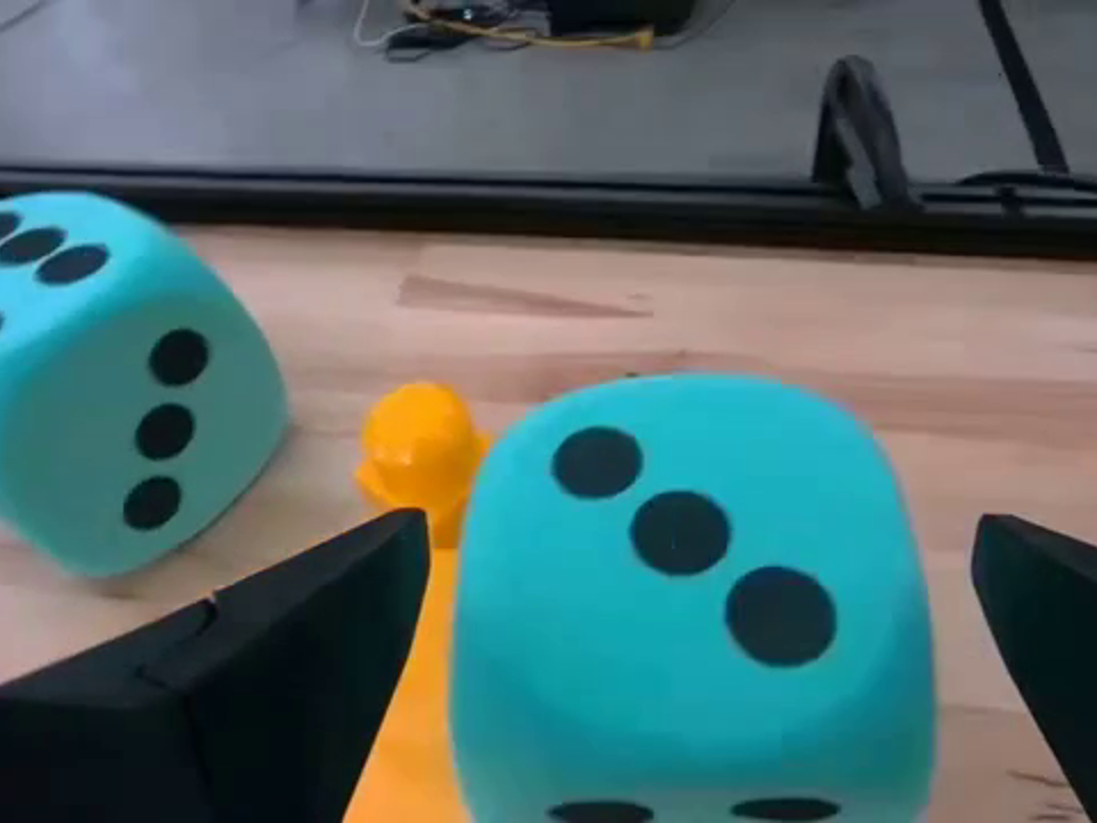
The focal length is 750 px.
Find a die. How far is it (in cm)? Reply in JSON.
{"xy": [693, 666], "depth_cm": 10.3}
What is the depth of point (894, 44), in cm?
243.1
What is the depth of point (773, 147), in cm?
204.9
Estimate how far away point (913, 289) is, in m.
0.288
